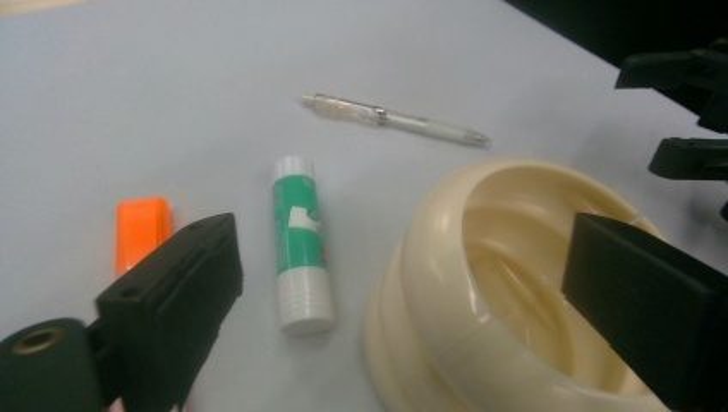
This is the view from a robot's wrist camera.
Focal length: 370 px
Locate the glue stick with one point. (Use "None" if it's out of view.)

(296, 241)

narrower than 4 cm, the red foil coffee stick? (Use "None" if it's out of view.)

None

